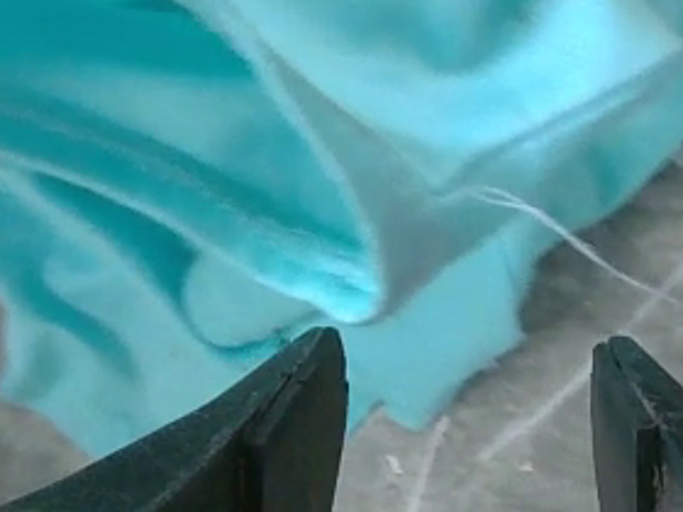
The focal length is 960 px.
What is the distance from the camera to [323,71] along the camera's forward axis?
15.2cm

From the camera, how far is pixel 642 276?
304mm

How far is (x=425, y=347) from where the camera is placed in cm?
29.5

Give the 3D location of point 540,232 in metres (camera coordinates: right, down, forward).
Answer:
(0.062, -0.007, 0.297)

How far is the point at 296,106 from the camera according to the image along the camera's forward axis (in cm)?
15.0

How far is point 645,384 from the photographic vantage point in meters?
0.12

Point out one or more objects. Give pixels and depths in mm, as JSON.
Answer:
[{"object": "t-shirt", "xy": [364, 28], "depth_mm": 152}]

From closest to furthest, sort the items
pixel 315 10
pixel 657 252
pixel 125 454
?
pixel 125 454, pixel 315 10, pixel 657 252

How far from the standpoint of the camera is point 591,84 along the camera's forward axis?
15.7 cm

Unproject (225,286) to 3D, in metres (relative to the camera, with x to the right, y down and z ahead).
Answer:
(-0.036, 0.010, 0.316)

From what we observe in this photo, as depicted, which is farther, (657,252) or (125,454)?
(657,252)

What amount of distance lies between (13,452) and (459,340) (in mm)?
190

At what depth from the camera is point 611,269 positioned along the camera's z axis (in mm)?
308

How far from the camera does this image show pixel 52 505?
0.274 feet

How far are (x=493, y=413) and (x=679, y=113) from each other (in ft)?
0.38

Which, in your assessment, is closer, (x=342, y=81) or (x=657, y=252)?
(x=342, y=81)

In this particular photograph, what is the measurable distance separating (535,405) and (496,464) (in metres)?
0.02

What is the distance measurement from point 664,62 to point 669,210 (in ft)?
0.50
